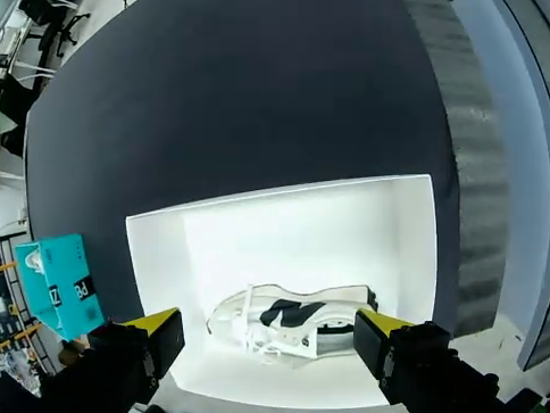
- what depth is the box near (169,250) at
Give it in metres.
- 0.37 m or so.
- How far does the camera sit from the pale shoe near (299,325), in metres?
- It's roughly 0.30 m from the lens.
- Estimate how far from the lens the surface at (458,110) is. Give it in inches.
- 11 in, roughly.
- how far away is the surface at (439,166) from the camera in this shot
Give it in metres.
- Its depth is about 0.31 m.
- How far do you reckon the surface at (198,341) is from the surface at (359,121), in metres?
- The distance is about 0.48 m.
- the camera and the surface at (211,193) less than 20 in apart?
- yes
